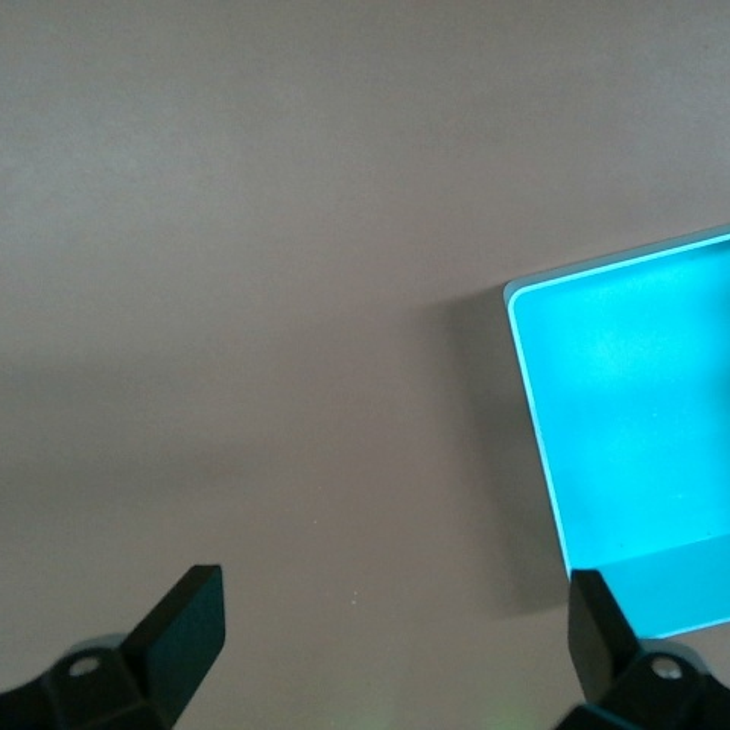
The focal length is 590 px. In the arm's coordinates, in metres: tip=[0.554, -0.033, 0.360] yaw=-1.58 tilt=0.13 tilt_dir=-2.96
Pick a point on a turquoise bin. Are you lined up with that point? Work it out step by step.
Turquoise bin: at (686, 364)
Spot straight below the gripper: (414, 335)
Gap right in the image ≈ 0.248 m
Gap up in the image ≈ -0.032 m
Image right, in the arm's axes = (cos(yaw), sin(yaw)) = (cos(-1.58), sin(-1.58)) = (-0.009, -1.000)
Image up, in the arm's axes = (-sin(yaw), cos(yaw)) = (1.000, -0.009)
Move = gap right × image right + gap up × image up = 0.248 × (-0.009, -1.000) + (-0.032) × (1.000, -0.009) = (-0.034, -0.248) m
Goal = tip + move = (0.554, -0.033) + (-0.034, -0.248) = (0.520, -0.281) m
Distance to move = √((-0.034)² + (-0.248)²) = 0.250 m
Lined up (within 0.02 m)? 0.250 ≥ 0.02, so no
